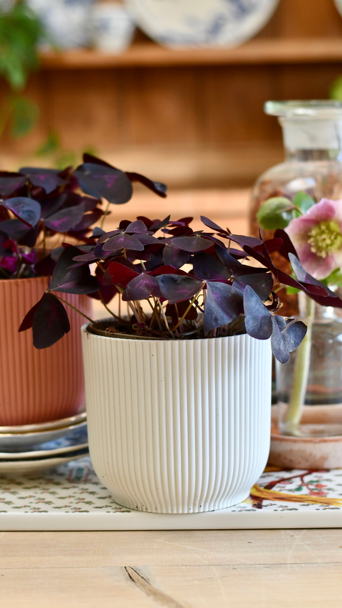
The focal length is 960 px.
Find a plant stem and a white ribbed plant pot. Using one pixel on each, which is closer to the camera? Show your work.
Plant stem: at (300, 373), depth: about 84.8 cm
White ribbed plant pot: at (177, 418), depth: about 70.5 cm
Depths: 70.5 < 84.8
Answer: white ribbed plant pot
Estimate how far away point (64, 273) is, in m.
0.735
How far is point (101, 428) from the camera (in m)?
0.735
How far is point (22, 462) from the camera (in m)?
0.794
